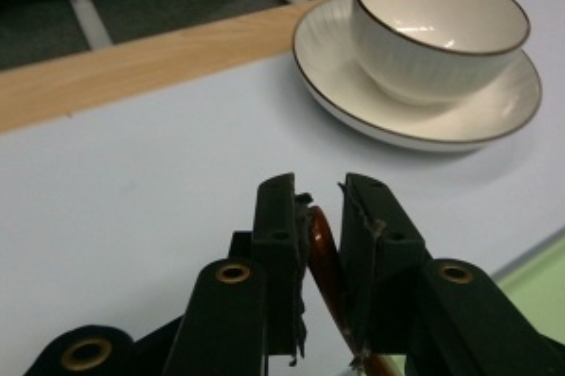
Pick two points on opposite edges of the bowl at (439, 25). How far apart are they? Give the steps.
Physical span ≈ 10.8 cm
Edge pixels: (352, 37), (526, 37)
Apparent span = 526 − 352 = 174 px
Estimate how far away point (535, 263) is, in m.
0.221
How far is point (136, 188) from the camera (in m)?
0.247
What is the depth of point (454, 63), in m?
0.237
